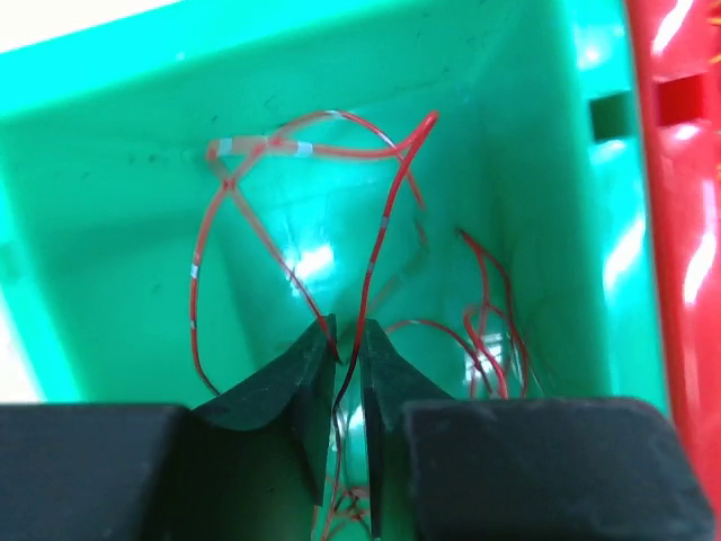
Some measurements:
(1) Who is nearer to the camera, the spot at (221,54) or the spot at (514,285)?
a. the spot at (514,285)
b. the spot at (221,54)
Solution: b
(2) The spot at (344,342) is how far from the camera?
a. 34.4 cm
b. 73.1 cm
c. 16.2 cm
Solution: c
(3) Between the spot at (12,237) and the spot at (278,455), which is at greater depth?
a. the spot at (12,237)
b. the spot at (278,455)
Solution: a
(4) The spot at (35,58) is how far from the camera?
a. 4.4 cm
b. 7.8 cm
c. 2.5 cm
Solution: b
